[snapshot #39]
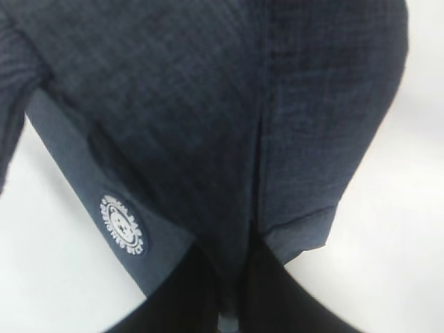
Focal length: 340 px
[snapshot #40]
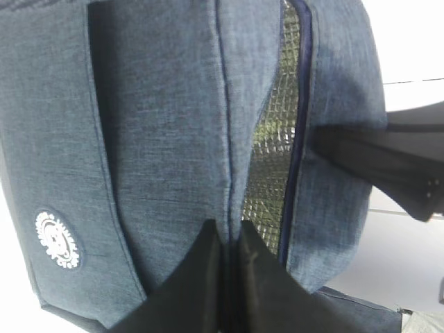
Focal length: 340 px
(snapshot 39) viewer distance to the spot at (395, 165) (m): 0.293
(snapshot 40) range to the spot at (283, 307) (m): 0.069
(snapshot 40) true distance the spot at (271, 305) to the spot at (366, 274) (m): 1.232
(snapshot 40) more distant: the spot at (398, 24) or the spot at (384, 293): spot at (384, 293)
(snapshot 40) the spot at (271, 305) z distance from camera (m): 0.070
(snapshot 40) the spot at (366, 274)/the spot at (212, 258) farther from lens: spot at (366, 274)
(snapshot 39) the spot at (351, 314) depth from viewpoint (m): 0.246
